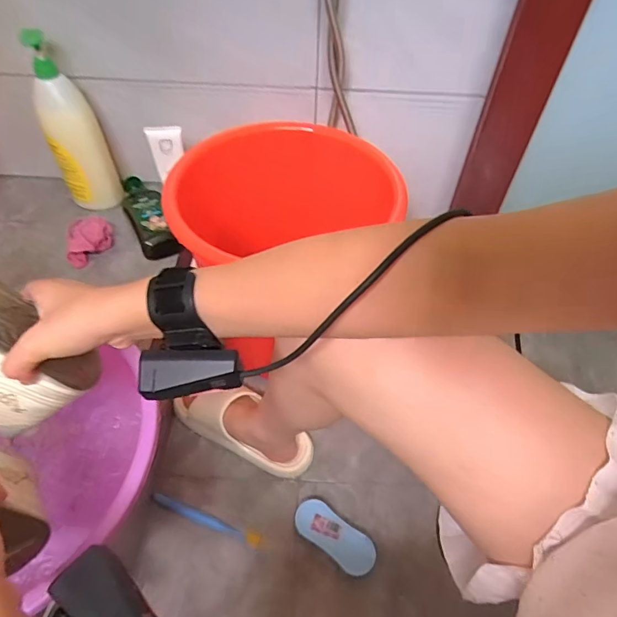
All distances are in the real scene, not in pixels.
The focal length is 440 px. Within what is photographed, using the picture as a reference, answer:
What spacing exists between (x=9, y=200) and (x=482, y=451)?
3.049 feet

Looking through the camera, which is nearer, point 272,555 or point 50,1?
point 272,555

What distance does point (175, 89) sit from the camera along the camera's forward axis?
773mm

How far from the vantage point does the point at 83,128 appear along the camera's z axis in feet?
2.40

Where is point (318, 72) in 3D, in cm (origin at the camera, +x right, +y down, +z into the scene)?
(1.6, -38.6, 72.2)

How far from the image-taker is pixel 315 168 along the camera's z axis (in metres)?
0.74

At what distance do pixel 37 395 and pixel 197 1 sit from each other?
684 millimetres

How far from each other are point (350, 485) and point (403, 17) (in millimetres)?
767

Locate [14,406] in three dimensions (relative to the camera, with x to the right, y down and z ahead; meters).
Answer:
(-0.248, 0.083, 0.374)

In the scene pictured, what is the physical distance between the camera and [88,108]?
0.74m

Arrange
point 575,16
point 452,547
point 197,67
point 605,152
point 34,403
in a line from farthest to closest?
point 197,67
point 605,152
point 575,16
point 452,547
point 34,403

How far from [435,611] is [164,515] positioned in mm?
414

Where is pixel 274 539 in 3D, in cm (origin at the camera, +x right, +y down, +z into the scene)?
(-5.1, 34.7, 65.9)

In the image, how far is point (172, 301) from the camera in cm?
30.5

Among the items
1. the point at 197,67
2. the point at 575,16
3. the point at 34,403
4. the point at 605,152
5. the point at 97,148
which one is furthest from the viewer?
the point at 197,67

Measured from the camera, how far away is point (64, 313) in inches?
12.90

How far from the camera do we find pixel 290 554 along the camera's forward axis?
649 millimetres

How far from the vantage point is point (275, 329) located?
304 mm

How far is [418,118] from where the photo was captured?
2.584 ft

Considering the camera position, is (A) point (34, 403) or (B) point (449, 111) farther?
(B) point (449, 111)

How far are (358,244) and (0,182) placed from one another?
2.968ft

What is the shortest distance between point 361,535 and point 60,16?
3.385 ft
